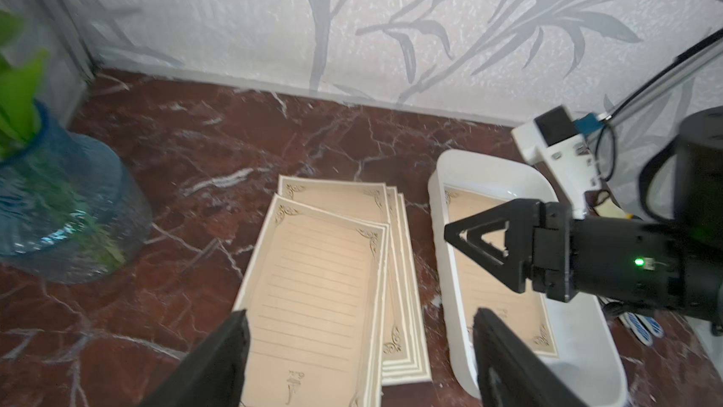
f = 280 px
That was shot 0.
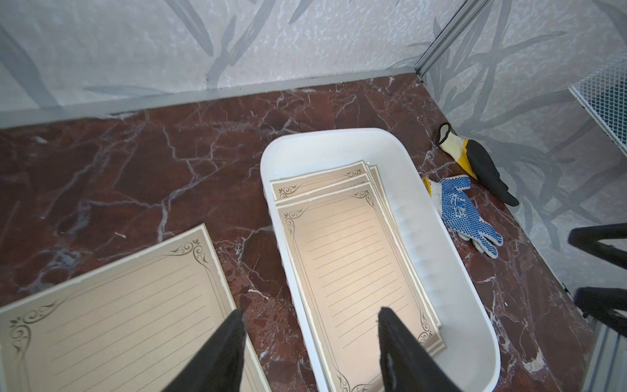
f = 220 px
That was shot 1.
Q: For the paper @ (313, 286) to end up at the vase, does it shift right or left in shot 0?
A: Left.
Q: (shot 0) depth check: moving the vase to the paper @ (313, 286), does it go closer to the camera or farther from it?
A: Farther.
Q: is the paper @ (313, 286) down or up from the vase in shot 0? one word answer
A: Down.
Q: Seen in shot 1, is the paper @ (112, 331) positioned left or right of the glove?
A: Left.
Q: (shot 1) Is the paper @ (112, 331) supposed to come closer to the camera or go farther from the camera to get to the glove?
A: Farther.
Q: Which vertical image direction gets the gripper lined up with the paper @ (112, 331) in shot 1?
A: Down.
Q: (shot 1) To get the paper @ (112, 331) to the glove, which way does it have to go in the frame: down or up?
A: Up.
